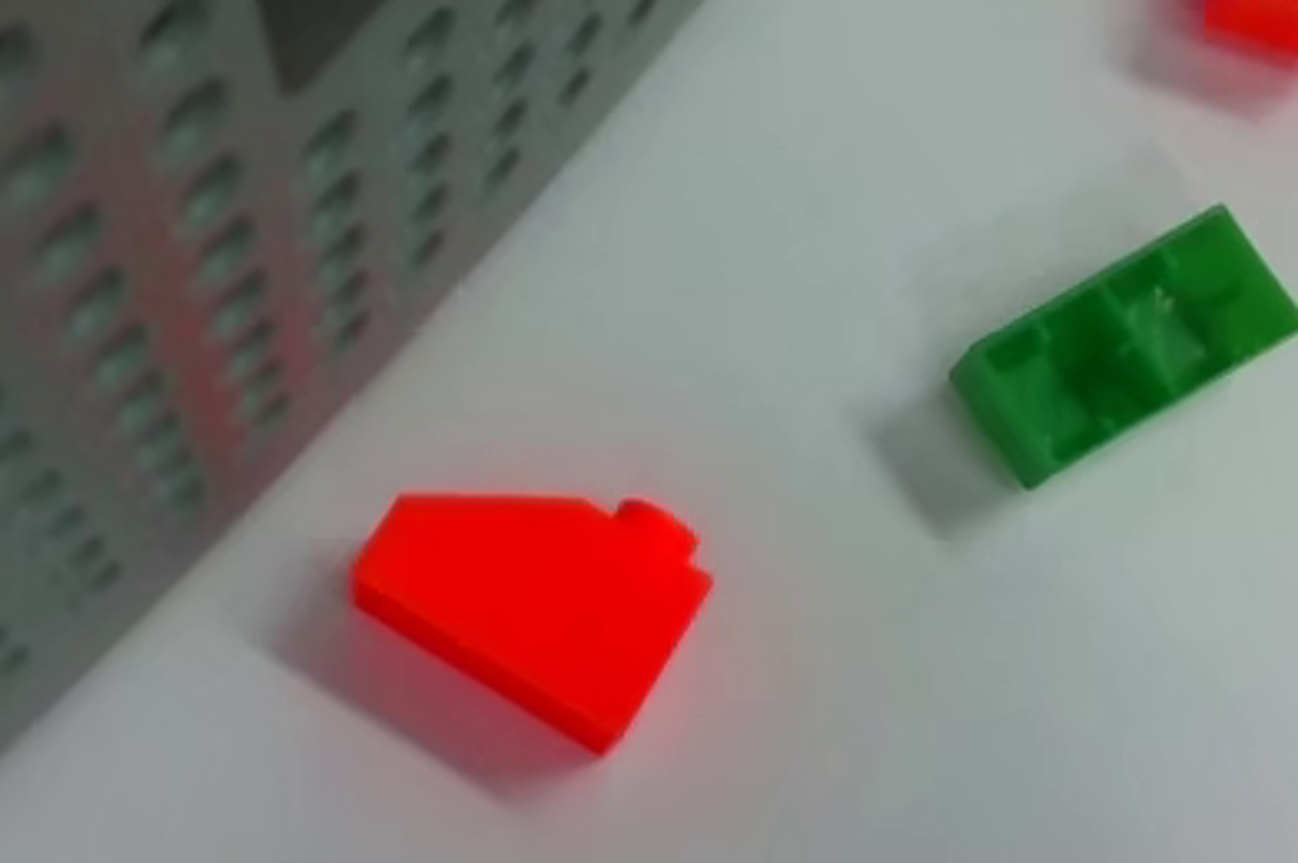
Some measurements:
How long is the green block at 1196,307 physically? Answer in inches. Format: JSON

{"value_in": 1.3}

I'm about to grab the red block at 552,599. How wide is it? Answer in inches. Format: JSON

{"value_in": 0.8}

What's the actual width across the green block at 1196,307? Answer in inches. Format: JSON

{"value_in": 0.6}

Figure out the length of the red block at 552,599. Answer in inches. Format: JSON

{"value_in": 1.2}

